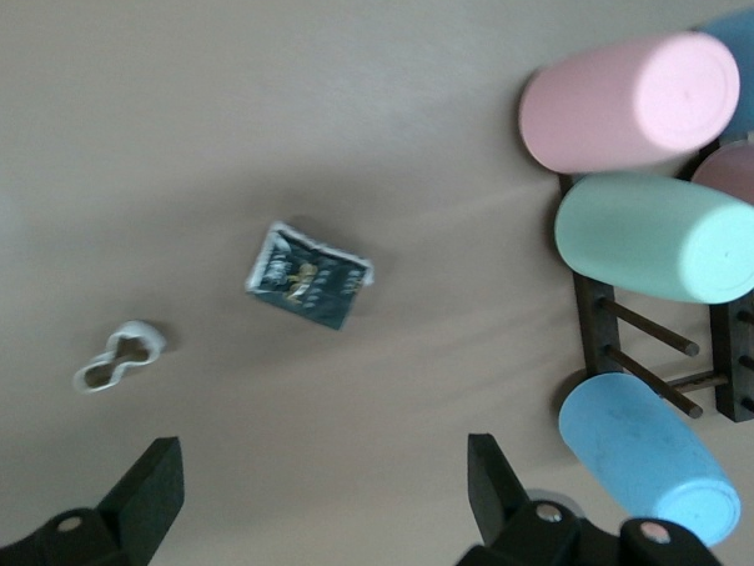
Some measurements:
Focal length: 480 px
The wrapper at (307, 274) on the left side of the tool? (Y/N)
Y

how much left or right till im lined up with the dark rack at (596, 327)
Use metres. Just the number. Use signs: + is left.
-0.194

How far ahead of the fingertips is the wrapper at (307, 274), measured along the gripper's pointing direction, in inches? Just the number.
7.4

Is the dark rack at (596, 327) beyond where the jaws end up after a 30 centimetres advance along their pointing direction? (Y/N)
N

